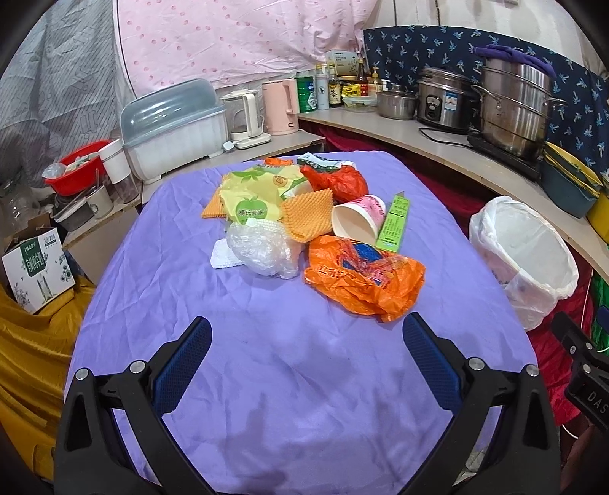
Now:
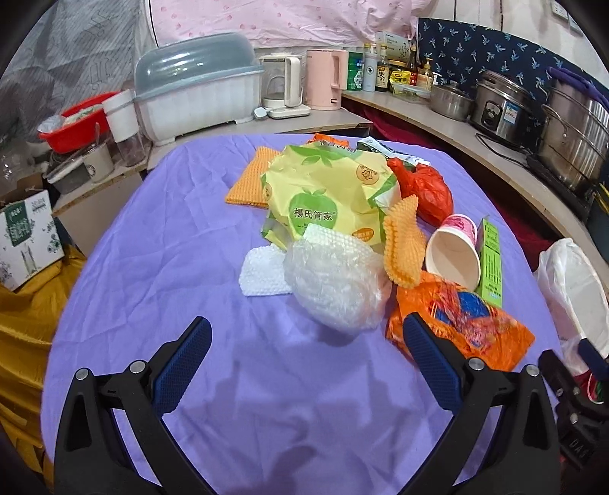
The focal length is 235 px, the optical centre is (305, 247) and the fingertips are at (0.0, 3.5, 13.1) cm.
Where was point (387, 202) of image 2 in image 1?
[293, 195]
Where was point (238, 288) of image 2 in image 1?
[210, 265]
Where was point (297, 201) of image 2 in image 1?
[240, 206]
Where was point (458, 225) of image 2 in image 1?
[355, 201]
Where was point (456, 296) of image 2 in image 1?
[353, 248]
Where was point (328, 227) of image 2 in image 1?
[261, 218]
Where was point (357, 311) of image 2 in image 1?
[271, 259]
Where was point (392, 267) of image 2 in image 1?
[291, 231]
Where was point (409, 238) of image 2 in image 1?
[310, 215]
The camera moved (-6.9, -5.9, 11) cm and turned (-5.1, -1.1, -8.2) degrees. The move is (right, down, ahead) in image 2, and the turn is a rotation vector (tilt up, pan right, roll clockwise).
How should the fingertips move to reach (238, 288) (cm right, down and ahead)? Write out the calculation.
Same point in image 1: (210, 265)
Lens distortion: small
Corrected for the turn = (210, 265) rotated by (5.1, 1.1, 8.2) degrees = (215, 231)
Shift in y = 231 - 288 = -57 px
Pixels from centre = 231 - 247 = -16 px
Depth = (focal length * move down - pixels from centre * move ahead) / shift = (235 * (-5.9) - (-16) * 11) / (-57) = (-1386.5 - (-176)) / (-57) = -1210.5 / (-57) = 21.2 cm
Right of the camera: about -6.3 cm
Down from the camera: about 3.9 cm
From the fingertips = (right, down, depth) - fingertips = (-6.3, 3.9, 21.2) - (0.0, 3.5, 13.1) = (-6.3, 0.4, 8.1) cm
Between the fingers? no
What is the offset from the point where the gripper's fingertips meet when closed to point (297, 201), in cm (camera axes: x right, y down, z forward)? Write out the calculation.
Same point in image 1: (240, 206)
Lens distortion: too large to triangulate
Estimated depth: about 21.3 cm
Right of the camera = (x - centre x) * depth / focal length = (297 - 305) * 21.3 / 235 = -0.7 cm
Down from the camera = (y - centre y) * depth / focal length = (201 - 247) * 21.3 / 235 = -4.2 cm
From the fingertips = (right, down, depth) - fingertips = (-0.7, -4.2, 21.3) - (0.0, 3.5, 13.1) = (-0.7, -7.7, 8.2) cm
Between the fingers? no
